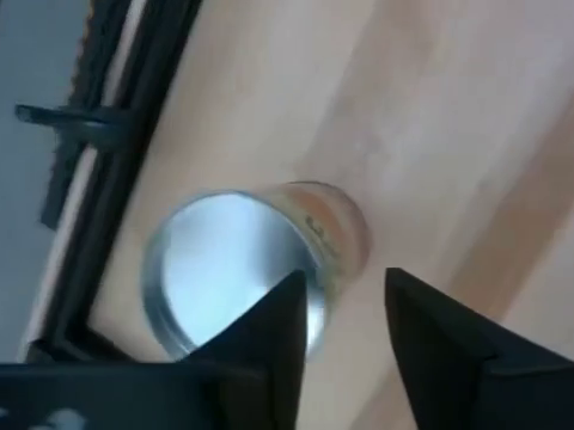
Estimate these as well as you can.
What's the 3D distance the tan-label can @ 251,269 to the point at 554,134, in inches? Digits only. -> 6.2
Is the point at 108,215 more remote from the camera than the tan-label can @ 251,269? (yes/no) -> Yes
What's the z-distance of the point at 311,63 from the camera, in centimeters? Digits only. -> 21.1
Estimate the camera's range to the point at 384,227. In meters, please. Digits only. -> 0.206
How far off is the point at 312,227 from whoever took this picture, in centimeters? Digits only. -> 12.8
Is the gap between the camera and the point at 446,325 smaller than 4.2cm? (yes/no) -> No
